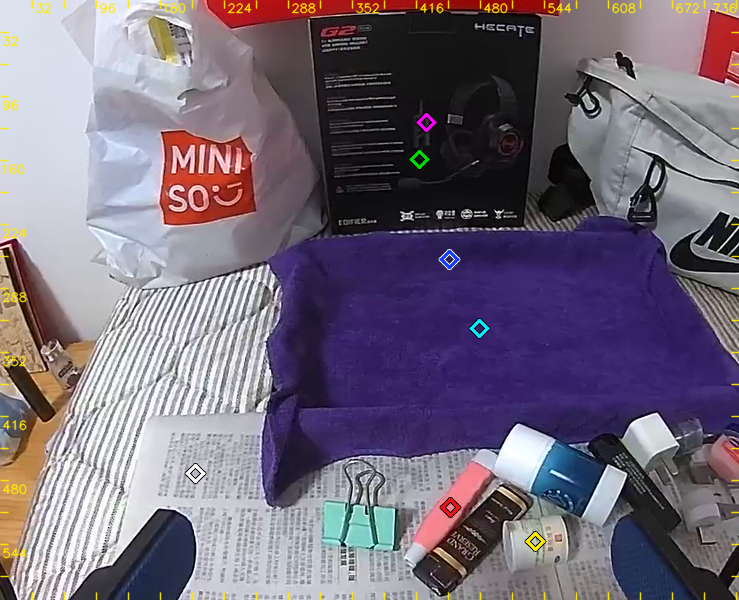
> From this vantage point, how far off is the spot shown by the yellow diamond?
roughly 22.4 cm
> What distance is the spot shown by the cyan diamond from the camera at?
roughly 39.2 cm
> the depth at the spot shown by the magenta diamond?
roughly 45.8 cm
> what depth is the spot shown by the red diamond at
roughly 26.5 cm
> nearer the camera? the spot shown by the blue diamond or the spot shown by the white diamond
the spot shown by the white diamond
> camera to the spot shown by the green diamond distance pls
roughly 48.3 cm
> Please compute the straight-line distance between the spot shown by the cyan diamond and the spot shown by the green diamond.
roughly 19.1 cm
